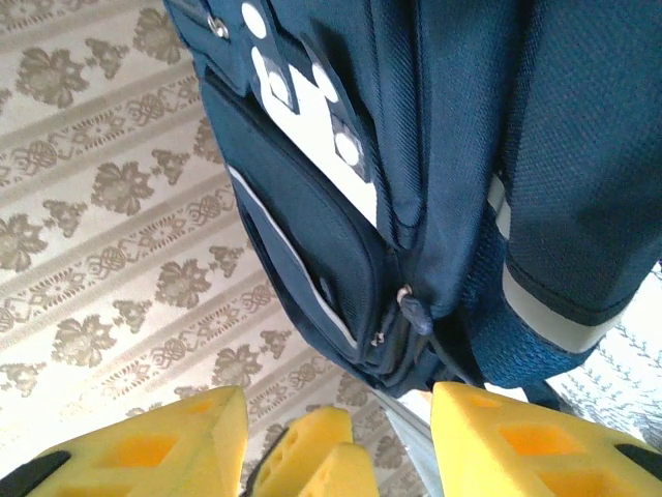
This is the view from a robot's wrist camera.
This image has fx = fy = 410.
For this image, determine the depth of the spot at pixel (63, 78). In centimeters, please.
46.1 cm.
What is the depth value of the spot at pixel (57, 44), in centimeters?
45.7 cm.
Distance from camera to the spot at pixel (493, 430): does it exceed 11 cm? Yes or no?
No.
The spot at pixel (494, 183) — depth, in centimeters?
11.2 cm.
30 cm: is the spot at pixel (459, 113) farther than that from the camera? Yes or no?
No.
